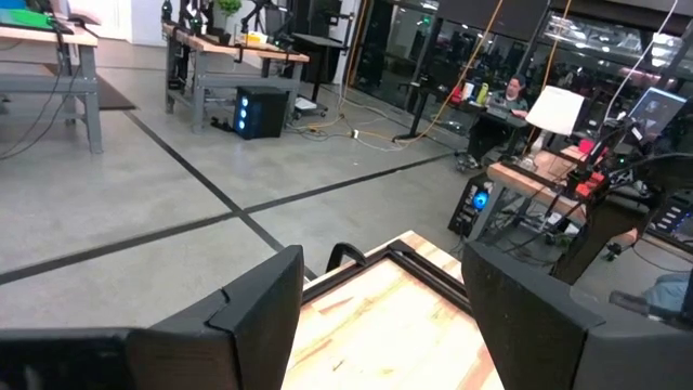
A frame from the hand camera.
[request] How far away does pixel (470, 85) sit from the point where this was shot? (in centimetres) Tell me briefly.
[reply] The estimated depth of pixel (470, 85) from the camera is 450.3 centimetres.
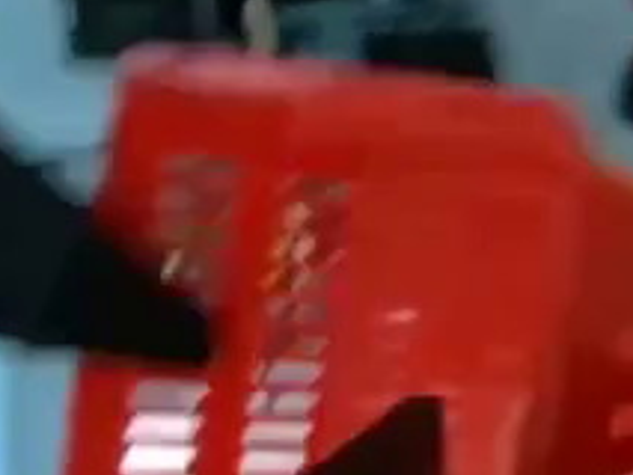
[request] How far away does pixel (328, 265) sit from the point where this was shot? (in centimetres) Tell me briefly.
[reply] The estimated depth of pixel (328, 265) from the camera is 19.9 centimetres.
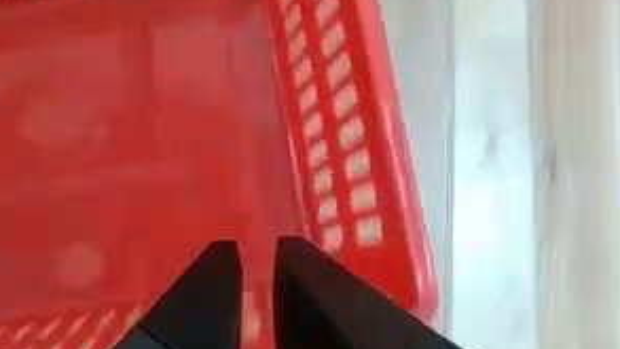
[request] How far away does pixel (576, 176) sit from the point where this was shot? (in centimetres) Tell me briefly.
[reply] The estimated depth of pixel (576, 176) from the camera is 35.0 centimetres.
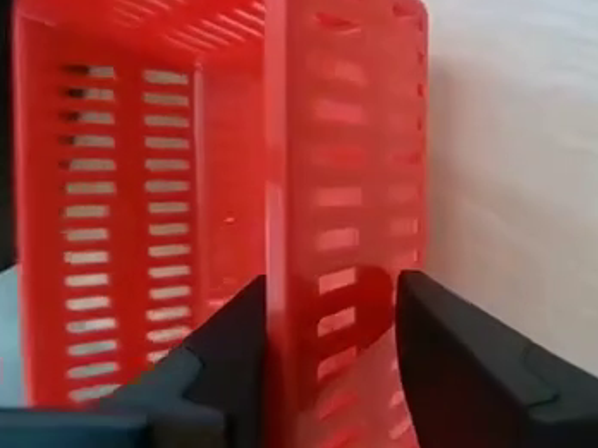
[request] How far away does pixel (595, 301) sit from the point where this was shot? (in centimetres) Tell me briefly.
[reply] The estimated depth of pixel (595, 301) from the camera is 14.0 centimetres.
